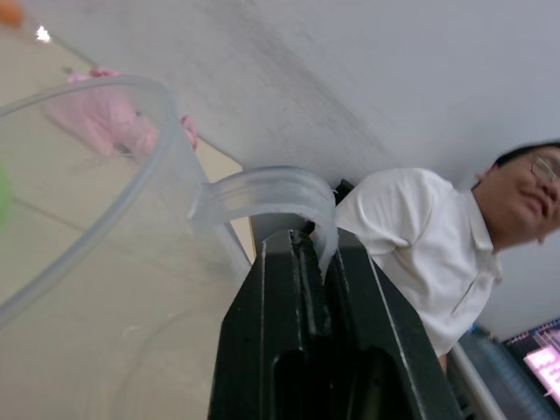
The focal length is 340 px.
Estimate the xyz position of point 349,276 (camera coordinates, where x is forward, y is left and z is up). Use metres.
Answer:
(0.066, -0.014, -0.013)

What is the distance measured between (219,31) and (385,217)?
0.518 metres

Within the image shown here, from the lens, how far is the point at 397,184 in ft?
2.538

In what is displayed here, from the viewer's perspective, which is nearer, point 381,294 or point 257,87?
point 381,294

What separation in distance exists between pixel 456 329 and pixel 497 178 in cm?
38.1

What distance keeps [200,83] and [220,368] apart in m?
0.728

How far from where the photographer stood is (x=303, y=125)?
2.715ft

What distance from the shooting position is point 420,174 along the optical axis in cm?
78.4

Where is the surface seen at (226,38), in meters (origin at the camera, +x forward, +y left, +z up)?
(0.671, 0.102, 0.335)

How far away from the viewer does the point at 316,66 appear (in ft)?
2.454

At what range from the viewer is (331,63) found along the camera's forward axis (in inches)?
29.48

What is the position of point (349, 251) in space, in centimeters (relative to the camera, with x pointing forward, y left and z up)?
(7.2, -1.5, -0.9)

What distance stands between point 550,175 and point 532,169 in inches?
1.49

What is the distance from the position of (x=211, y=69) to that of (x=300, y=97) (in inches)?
8.14

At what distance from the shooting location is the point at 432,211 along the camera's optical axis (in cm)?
77.0

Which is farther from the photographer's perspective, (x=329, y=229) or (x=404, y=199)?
(x=404, y=199)

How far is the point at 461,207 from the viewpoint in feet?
2.673

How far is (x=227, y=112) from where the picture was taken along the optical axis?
764mm

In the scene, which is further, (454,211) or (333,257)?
(454,211)

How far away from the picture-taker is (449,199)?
2.624 feet

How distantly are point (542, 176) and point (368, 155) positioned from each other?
396 mm
